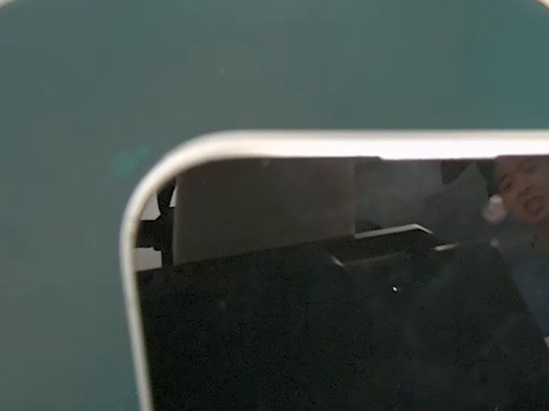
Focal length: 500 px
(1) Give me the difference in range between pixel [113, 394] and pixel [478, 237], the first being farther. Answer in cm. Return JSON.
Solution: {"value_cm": 18.4}
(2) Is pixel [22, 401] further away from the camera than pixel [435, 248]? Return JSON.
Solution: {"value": true}
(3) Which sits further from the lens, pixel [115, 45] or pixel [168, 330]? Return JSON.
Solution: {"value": "pixel [115, 45]"}
